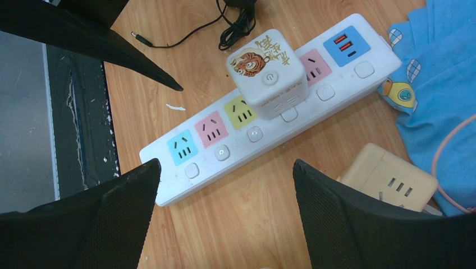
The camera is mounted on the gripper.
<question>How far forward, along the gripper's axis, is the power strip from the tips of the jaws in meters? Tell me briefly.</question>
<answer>Still 0.091 m.</answer>
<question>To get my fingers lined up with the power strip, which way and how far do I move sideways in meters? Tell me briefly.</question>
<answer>Roughly 0.008 m to the left.</answer>
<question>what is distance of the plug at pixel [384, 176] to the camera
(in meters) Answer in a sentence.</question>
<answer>That's 0.190 m.</answer>
